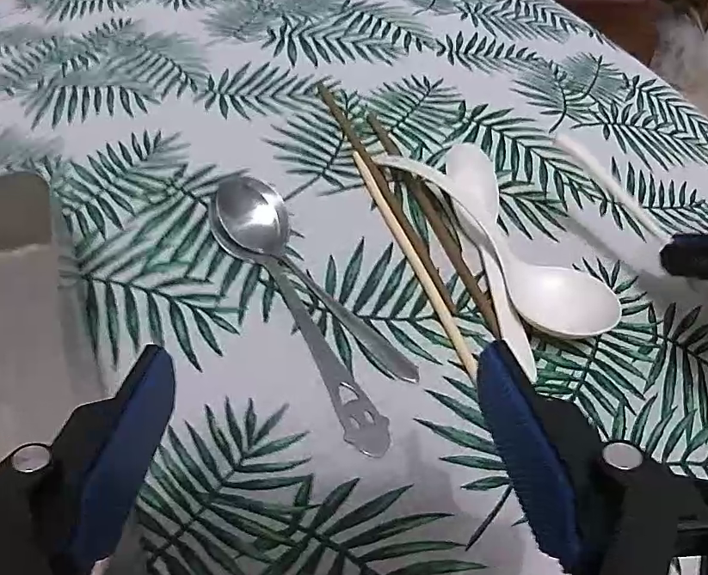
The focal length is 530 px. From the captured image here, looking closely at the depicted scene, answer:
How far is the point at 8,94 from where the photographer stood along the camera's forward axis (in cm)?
35.3

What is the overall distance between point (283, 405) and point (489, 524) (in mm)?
102

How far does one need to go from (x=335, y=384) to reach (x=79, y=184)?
205mm

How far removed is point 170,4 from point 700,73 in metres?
1.831

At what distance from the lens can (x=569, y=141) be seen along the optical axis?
1.178 ft

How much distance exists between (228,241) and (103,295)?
0.238 feet

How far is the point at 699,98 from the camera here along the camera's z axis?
1465mm

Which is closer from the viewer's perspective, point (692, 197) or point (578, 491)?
point (578, 491)

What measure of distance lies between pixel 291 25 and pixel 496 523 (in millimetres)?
432

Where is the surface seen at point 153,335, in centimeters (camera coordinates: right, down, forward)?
(-9.5, 2.5, 24.0)

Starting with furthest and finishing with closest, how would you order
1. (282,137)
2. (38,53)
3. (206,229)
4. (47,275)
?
(38,53)
(282,137)
(206,229)
(47,275)

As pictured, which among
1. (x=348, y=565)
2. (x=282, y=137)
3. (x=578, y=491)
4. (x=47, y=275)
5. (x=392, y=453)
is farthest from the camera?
(x=282, y=137)

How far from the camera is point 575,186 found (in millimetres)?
335

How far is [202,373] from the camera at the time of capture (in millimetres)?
232

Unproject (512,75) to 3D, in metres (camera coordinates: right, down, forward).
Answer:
(0.139, -0.180, 0.417)

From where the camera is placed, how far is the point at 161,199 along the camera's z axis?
294 millimetres

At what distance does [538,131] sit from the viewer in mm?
370

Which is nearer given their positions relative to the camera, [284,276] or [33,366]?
[33,366]

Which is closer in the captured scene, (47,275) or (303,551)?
(303,551)

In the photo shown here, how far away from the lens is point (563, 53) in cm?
46.1

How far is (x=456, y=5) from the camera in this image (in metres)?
0.505

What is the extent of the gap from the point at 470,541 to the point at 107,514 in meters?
0.162

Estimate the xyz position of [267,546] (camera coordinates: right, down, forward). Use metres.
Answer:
(-0.032, 0.103, 0.189)
